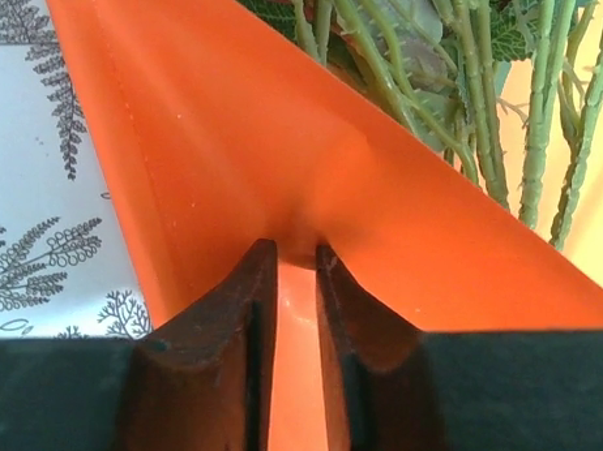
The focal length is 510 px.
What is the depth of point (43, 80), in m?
0.12
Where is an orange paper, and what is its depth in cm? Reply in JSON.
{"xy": [232, 142], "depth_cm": 13.9}
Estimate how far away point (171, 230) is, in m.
0.14
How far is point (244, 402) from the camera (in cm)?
8.3
